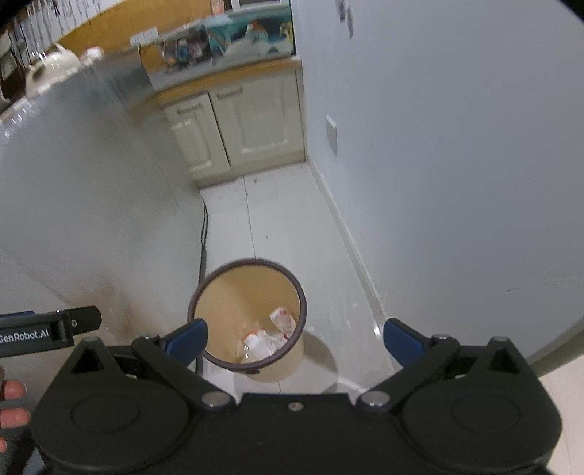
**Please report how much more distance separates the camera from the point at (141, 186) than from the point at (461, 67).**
38.9 cm.

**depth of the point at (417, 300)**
49.0 cm.

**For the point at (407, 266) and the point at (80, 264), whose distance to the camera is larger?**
The point at (407, 266).

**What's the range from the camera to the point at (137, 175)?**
57.5 cm.

